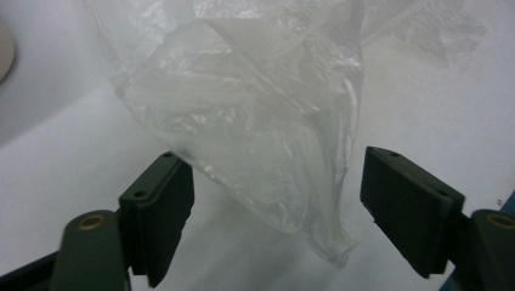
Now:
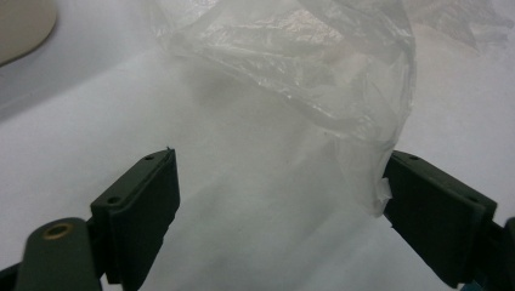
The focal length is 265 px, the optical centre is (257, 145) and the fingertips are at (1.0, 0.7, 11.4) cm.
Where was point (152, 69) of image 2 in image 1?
[113, 103]
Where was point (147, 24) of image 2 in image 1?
[104, 58]
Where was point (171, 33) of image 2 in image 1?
[123, 73]
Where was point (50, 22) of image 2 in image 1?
[7, 60]
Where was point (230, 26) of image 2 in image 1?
[190, 52]
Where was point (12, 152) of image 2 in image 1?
out of view
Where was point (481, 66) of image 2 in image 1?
[451, 77]
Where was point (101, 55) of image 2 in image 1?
[63, 90]
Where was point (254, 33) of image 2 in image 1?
[215, 58]
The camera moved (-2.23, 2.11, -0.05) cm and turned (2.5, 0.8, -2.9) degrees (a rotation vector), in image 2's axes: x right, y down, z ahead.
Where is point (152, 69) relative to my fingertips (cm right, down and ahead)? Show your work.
Match in image 1: (113, 103)
Lens distortion: small
With the camera's turn undone = (113, 103) rotated by (-2.5, -0.8, 2.9) degrees = (111, 107)
Shift in x = 111 − 152 = -41 px
Pixels from centre = 111 − 257 = -146 px
Depth = (focal length × move right − pixels from centre × move ahead) / shift = (265 × (-2.23) − (-146) × (-0.05)) / (-41) = (-590.95 − 7.3) / (-41) = -598.25 / (-41) = 14.6 cm
Right of the camera = (x − centre x) × depth / focal length = (152 − 257) × 14.6 / 265 = -5.8 cm
Down from the camera = (y − centre y) × depth / focal length = (69 − 145) × 14.6 / 265 = -4.2 cm
From the fingertips = (right, down, depth) − fingertips = (-5.8, -4.2, 14.6) − (1.0, 0.7, 11.4) = (-6.8, -4.9, 3.2) cm
Would closing now pinch that exact spot? no
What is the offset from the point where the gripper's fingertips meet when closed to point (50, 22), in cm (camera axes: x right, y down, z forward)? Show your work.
Match in image 1: (7, 60)
Lens distortion: small
With the camera's turn undone = (7, 60) rotated by (-2.5, -0.8, 2.9) degrees = (8, 59)
Shift in x = 8 − 50 = -42 px
Pixels from centre = 8 − 257 = -249 px
Depth = (focal length × move right − pixels from centre × move ahead) / shift = (265 × (-2.23) − (-249) × (-0.05)) / (-42) = (-590.95 − 12.45) / (-42) = -603.4 / (-42) = 14.4 cm
Right of the camera ≈ -11.4 cm
Down from the camera ≈ -6.8 cm
From the fingertips = (right, down, depth) − fingertips = (-11.4, -6.8, 14.4) − (1.0, 0.7, 11.4) = (-12.4, -7.5, 3.0) cm
Would closing now pinch that exact spot? no
